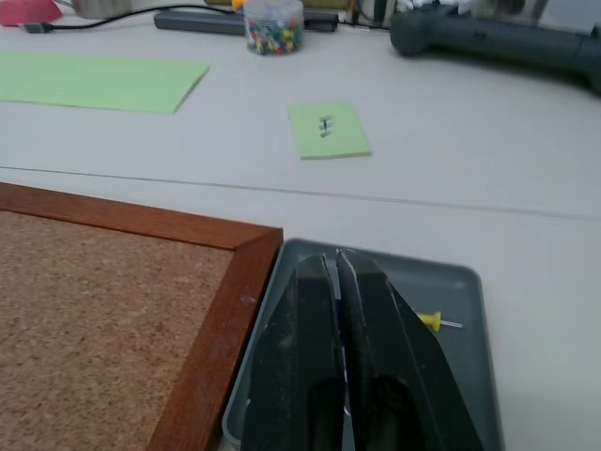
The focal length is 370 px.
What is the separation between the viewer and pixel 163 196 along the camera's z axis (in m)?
0.231

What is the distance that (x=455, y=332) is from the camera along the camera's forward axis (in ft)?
0.537

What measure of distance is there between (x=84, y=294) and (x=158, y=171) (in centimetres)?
10.9

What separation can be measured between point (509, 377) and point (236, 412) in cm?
11.4

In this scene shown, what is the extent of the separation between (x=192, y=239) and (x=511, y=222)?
18.8 centimetres

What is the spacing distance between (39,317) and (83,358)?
31 millimetres

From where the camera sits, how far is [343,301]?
7.8 cm

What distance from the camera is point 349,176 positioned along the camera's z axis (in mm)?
253

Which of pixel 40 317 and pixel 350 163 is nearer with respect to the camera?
pixel 40 317

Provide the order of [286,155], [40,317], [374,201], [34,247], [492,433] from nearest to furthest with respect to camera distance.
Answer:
[492,433] < [40,317] < [34,247] < [374,201] < [286,155]

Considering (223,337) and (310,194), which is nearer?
(223,337)

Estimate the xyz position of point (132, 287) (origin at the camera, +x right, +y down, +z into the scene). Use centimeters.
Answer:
(-7.4, 2.7, 16.8)

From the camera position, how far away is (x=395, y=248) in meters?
0.206

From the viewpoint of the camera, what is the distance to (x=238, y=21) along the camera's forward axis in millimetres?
436

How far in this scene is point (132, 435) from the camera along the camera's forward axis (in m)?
0.126

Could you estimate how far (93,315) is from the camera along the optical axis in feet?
0.517

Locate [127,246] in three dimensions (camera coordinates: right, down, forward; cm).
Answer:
(-8.4, 0.9, 18.5)

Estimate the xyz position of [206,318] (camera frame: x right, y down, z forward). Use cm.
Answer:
(-3.8, 3.8, 15.6)

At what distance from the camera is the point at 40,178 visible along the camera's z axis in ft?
0.790

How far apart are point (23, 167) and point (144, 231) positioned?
13.0cm

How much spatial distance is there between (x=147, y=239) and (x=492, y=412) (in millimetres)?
169

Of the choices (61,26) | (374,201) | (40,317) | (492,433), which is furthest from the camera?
(61,26)

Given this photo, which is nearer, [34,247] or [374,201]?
[34,247]
